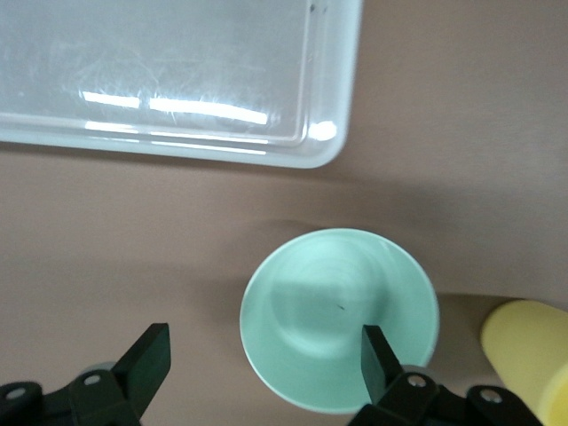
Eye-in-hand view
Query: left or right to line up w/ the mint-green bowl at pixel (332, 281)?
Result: For the mint-green bowl at pixel (332, 281), it's right.
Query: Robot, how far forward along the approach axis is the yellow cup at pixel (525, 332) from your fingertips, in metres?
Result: 0.048 metres ahead.
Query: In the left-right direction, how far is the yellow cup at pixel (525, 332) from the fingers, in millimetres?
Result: Best guess: 160 millimetres to the right.
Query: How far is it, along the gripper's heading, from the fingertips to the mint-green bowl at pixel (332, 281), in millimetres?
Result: 85 millimetres more.
